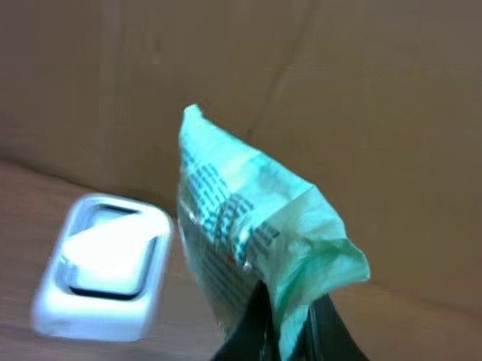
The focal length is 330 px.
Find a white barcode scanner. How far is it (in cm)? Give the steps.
Position in the image: (102, 266)
Endpoints: (87, 339), (118, 197)
Apparent size = √((118 − 87)² + (339 − 197)²) = 145 px
True size ≈ 14.2 cm
Distance from the camera = focal length × true size / apparent size = 330 × 14.2 / 145 = 32.3 cm
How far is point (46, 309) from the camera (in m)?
0.276
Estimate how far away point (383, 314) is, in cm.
48.1
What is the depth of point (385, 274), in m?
0.504
